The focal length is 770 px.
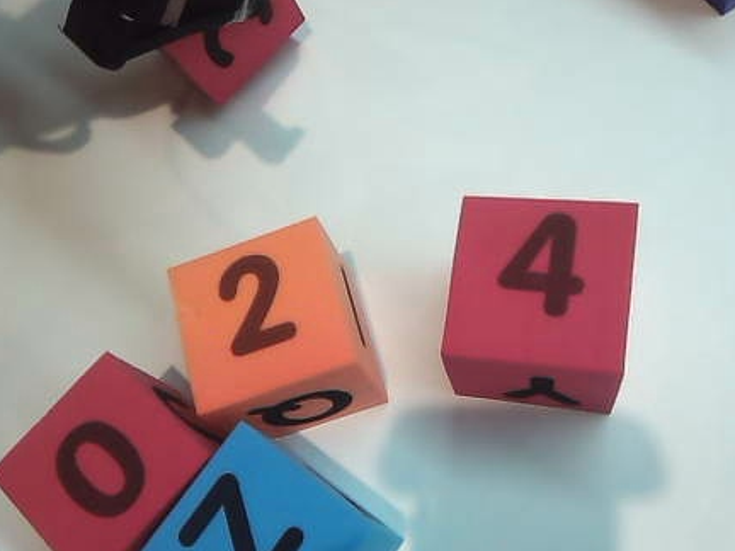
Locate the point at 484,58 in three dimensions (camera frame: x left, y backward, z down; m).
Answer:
(-0.046, -0.310, -0.085)

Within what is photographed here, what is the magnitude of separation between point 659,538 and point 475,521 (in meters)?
0.055

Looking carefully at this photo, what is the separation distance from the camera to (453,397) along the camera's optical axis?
0.857 ft

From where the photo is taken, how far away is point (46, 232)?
1.062 feet

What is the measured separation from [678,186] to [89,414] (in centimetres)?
21.0

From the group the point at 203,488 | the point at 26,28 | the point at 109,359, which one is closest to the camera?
the point at 203,488

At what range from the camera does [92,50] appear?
24.6 centimetres

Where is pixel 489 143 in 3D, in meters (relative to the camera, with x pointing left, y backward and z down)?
(-0.046, -0.296, -0.050)

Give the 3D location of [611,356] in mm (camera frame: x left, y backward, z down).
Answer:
(-65, -207, 22)

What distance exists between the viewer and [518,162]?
29.0 cm

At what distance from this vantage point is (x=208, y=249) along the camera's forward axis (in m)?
0.304

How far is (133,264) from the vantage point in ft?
1.013

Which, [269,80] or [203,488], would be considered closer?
[203,488]

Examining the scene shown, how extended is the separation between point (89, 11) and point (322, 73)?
0.348 ft

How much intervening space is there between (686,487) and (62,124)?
28.7 cm

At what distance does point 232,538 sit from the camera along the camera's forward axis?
0.207m

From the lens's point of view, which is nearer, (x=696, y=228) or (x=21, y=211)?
(x=696, y=228)

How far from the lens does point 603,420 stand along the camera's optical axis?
248 mm

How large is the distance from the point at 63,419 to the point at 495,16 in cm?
22.2

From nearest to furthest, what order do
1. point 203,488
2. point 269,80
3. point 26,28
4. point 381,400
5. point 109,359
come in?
point 203,488, point 109,359, point 381,400, point 269,80, point 26,28

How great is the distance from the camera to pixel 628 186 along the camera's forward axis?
0.911 ft

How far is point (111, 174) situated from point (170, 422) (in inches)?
5.62

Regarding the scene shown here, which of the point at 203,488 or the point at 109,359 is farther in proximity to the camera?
the point at 109,359
